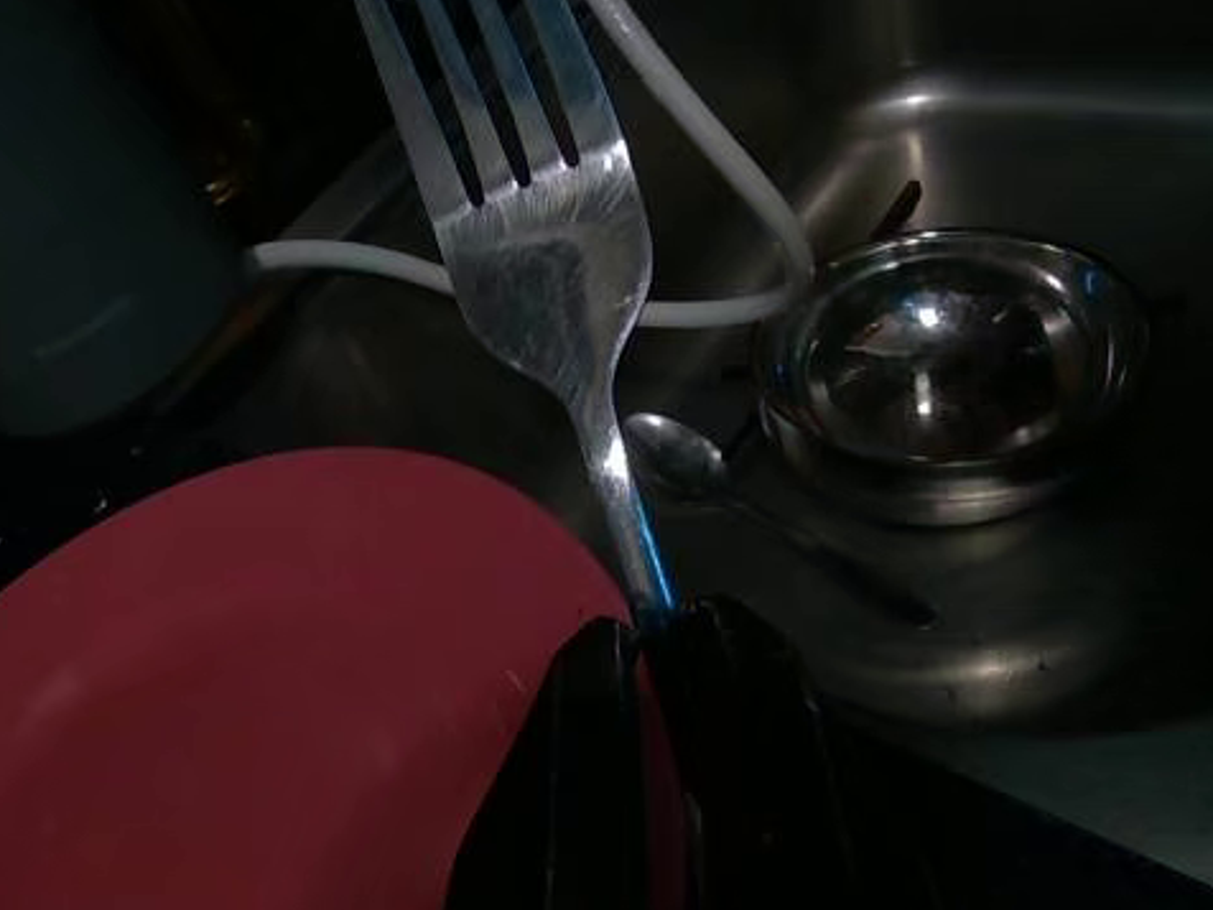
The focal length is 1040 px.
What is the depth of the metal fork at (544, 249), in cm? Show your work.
Actual size: about 2.4 cm
Edges: (451, 282), (644, 215)
Apparent size = sqrt((644 - 451)^2 + (282 - 215)^2) = 204 px
Distance = focal length * actual size / apparent size = 1040 * 2.4 / 204 = 12.2 cm
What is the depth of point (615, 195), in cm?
11.8
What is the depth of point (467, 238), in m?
0.121
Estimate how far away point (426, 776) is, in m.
0.195
